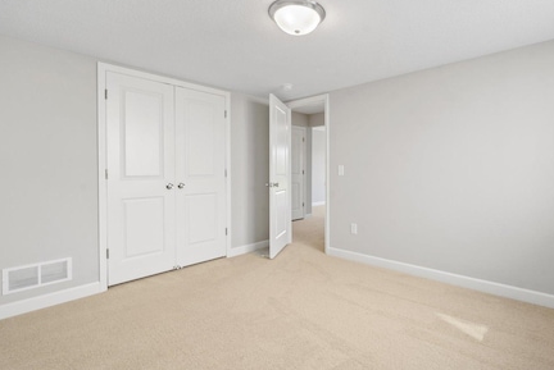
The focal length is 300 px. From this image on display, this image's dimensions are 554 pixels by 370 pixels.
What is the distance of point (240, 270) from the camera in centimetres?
349

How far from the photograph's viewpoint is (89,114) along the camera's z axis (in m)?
2.99

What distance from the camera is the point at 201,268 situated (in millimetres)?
3647

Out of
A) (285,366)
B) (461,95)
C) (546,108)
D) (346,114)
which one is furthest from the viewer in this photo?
(346,114)

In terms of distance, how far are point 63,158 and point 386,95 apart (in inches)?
125

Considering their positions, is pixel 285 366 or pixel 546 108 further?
pixel 546 108

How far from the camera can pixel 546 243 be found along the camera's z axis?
7.23 feet

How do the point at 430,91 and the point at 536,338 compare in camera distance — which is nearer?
the point at 536,338

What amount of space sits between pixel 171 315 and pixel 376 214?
2277 millimetres

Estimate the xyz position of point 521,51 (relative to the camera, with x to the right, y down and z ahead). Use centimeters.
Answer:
(207, -113, 224)

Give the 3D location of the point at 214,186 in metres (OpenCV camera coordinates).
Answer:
(-0.72, 0.00, 3.92)

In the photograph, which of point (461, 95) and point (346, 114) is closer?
point (461, 95)

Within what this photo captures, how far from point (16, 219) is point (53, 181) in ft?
1.22

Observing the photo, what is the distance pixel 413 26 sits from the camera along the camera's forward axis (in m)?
2.02

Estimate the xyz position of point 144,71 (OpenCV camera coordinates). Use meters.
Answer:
(-1.32, -1.19, 3.29)

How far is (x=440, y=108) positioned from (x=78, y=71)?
338 centimetres

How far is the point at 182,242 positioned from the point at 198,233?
0.20 metres

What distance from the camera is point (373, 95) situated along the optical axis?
3.39m

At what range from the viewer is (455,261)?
2.78 metres

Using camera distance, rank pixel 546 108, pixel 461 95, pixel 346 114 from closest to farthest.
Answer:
pixel 546 108, pixel 461 95, pixel 346 114

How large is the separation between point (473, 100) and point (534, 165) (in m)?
0.77

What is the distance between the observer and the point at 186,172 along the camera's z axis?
3.66 metres

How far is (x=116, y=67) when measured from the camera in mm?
3100
